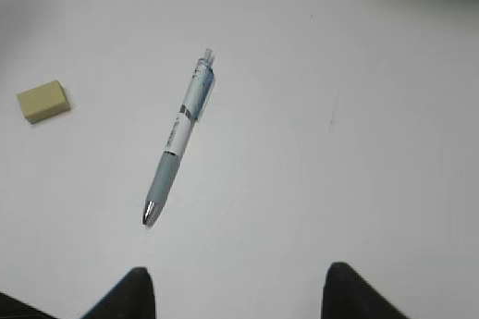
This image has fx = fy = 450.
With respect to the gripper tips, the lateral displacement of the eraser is 139 mm left.
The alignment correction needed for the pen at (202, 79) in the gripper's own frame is 24 mm left and 18 mm up.
